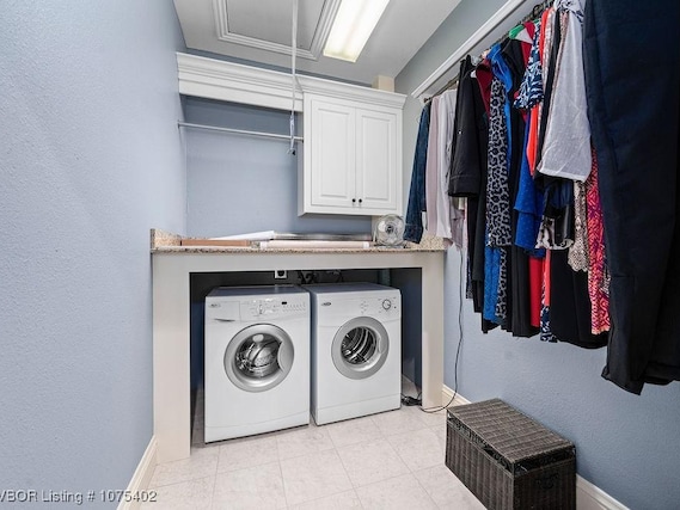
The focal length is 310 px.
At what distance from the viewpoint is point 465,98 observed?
115 centimetres

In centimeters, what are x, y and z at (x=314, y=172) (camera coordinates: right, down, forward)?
(-19, -65, 246)

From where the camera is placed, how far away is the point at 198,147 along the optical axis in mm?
2554

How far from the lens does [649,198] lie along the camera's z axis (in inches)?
22.5

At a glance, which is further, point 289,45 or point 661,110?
point 289,45

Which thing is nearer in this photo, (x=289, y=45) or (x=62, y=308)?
(x=62, y=308)

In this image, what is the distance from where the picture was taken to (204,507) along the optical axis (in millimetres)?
1296

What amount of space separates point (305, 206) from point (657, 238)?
2128 mm

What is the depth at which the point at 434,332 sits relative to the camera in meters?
2.07

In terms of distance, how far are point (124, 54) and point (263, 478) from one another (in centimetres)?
185

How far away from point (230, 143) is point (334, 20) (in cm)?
121

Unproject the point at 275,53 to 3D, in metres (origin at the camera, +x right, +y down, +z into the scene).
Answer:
(-0.53, -1.67, 2.59)

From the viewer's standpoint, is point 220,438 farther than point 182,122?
No

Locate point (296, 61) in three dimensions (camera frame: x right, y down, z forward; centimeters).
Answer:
(-36, -164, 264)

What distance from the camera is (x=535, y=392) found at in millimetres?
1443

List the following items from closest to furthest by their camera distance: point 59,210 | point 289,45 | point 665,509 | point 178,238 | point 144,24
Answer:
point 59,210
point 665,509
point 144,24
point 178,238
point 289,45

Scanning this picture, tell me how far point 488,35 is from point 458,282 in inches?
51.7

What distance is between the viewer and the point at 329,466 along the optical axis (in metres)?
1.52

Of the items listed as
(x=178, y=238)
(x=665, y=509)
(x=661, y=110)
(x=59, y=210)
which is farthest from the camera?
(x=178, y=238)

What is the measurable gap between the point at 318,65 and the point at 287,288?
1973mm

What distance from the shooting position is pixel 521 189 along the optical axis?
89 cm

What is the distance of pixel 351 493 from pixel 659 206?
1476 mm

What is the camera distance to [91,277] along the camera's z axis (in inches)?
36.9
